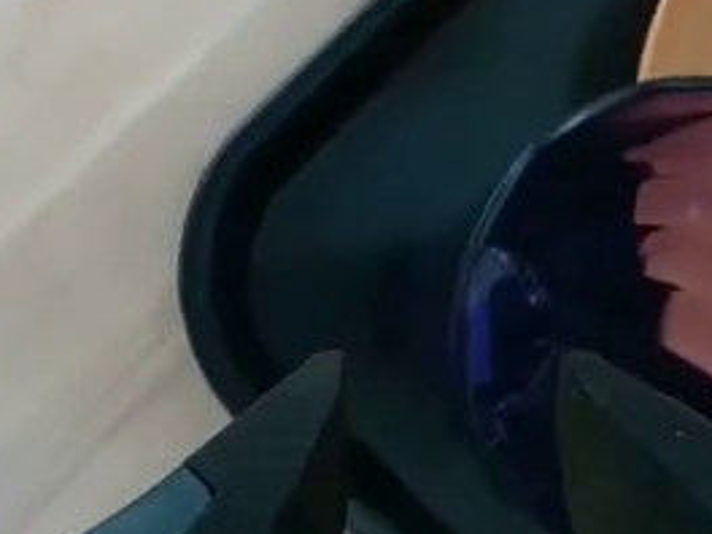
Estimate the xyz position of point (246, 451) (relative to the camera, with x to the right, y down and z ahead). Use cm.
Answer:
(-0.9, 1.6, 7.7)

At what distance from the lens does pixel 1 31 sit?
28.8 cm

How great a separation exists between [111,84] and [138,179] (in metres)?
0.033

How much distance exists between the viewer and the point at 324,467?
82 mm

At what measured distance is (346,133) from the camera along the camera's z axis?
299mm

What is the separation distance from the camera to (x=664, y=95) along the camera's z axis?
0.152 metres

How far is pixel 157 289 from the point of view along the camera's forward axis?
292 millimetres

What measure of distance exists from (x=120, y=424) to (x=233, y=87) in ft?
0.388

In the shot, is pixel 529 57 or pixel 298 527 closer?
pixel 298 527

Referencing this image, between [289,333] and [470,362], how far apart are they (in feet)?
0.498

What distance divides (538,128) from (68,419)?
0.188 meters

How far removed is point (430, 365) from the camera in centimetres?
30.2

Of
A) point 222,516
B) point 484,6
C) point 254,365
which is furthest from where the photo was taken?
point 484,6

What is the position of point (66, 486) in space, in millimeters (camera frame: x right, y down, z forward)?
(-93, 71, 286)

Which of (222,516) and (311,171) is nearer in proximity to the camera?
(222,516)

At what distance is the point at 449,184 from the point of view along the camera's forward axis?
0.305 meters

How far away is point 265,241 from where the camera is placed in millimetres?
294

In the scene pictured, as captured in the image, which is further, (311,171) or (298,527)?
(311,171)

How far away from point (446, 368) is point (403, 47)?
0.365ft

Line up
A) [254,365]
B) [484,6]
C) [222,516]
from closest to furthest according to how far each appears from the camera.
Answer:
[222,516] < [254,365] < [484,6]

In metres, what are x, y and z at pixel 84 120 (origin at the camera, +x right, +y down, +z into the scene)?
(-0.090, -0.049, 0.291)

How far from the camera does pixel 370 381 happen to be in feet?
0.980

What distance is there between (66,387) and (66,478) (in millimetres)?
29
